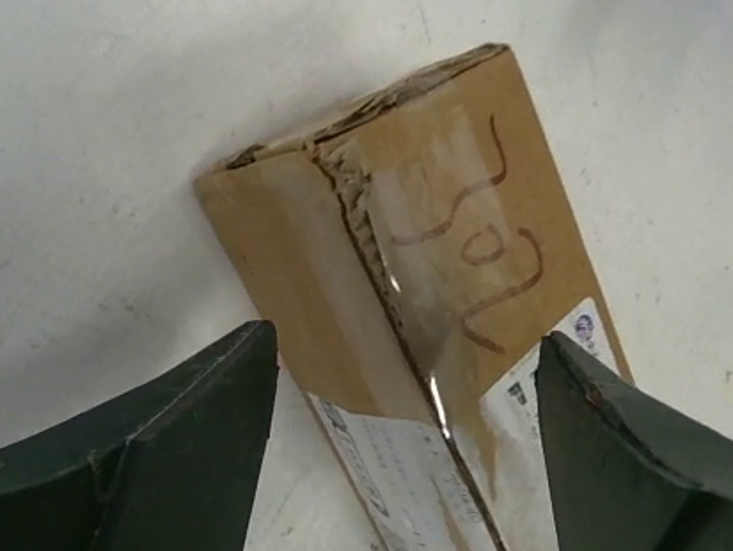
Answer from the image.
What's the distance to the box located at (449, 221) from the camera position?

Somewhere near 6.6 inches.

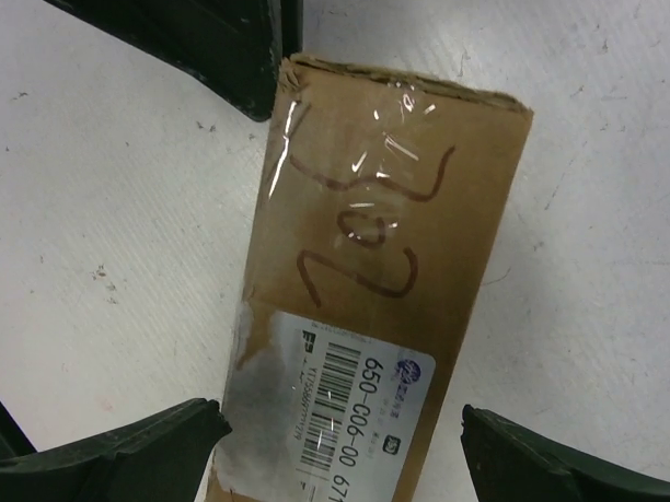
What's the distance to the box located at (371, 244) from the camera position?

Somewhere near 4.5 inches.

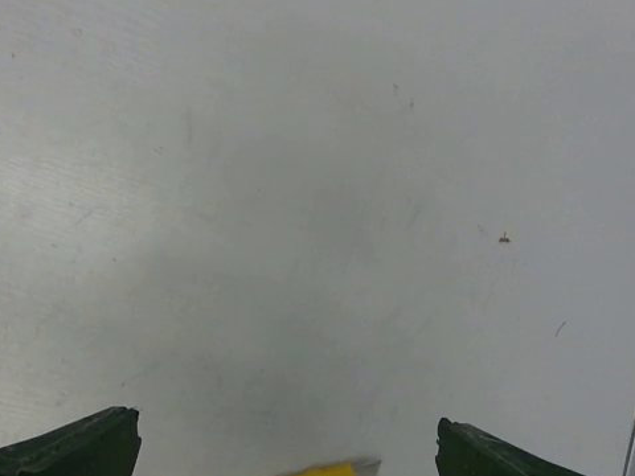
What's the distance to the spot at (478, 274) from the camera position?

Somewhere near 15.0 inches.

